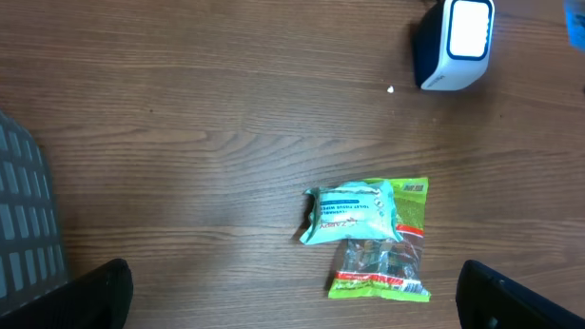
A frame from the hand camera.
What's the camera-distance offset of the green packet at pixel [388, 267] beyond the spot at [455, 302]? (Unit: millimetres)
Answer:
320
Relative to the camera, is the spot at [486, 39] farther off than the spot at [32, 31]? Yes or no?
Answer:
Yes.
Say the depth of the teal packet at pixel [350, 214]. (Unit: millimetres)
Answer:
387
Does the gap between the lens and the spot at [357, 24] exceed 1000 millimetres? Yes or no?
Answer:
No.
Tell me how far into the scene the spot at [176, 207] sits, measured from the camera. (Unit: millimetres)
Answer:
384
